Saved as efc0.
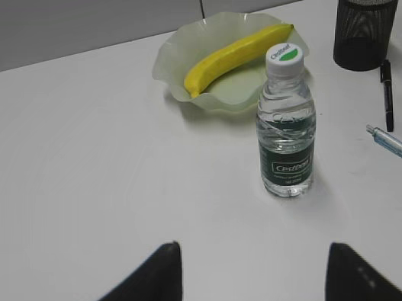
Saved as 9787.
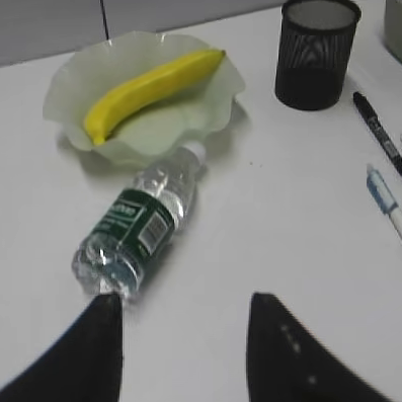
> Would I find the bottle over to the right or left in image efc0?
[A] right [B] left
A
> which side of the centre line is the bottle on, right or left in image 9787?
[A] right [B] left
B
